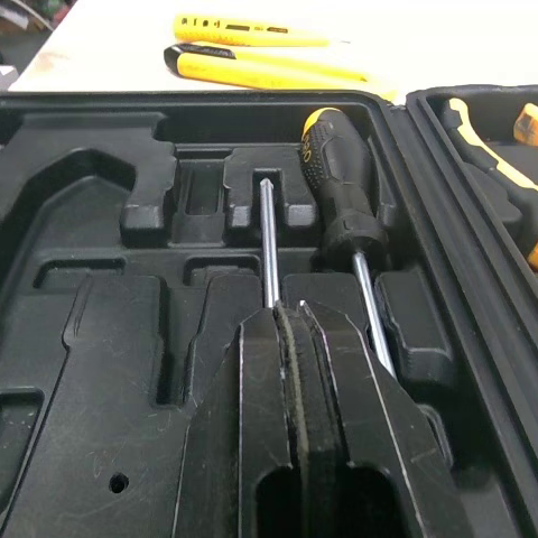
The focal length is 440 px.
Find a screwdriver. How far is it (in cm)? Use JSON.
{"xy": [335, 156], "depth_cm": 16.0}
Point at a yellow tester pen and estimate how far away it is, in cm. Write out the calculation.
Location: (188, 27)
Opposite edges: (173, 26), (326, 39)
Size in the image = sqrt((326 - 173)**2 + (39 - 26)**2) = 154 px
True size ~ 10.8 cm
Distance from the camera = focal length * true size / size in the image = 440 * 10.8 / 154 = 30.9 cm
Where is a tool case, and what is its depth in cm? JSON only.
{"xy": [99, 381], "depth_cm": 10.4}
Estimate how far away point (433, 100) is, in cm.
18.8
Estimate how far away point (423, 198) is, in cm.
14.0
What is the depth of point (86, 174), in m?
0.174
